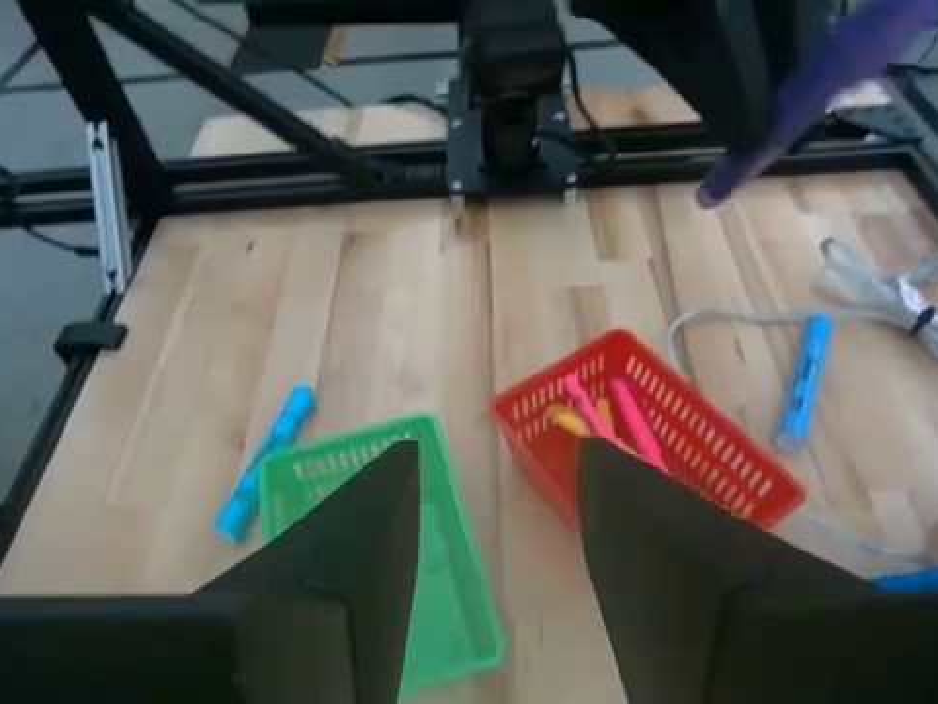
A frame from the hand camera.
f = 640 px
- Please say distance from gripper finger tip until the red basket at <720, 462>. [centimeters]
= 32.5
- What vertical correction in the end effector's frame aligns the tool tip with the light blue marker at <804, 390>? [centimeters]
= 11.7 down
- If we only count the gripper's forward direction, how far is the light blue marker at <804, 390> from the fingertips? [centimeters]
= 30.1
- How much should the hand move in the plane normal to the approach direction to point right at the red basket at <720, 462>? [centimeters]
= 16.0 to the right and 14.2 down
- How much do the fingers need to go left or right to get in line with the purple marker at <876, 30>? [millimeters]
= 85 to the right
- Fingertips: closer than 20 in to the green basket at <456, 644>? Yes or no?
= yes
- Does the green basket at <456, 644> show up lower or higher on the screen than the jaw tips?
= lower
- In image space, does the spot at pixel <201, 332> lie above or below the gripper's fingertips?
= above
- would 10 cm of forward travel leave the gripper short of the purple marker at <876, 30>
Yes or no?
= no
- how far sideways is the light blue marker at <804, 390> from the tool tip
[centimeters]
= 23.7 to the right
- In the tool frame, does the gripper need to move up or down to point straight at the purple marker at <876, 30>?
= up
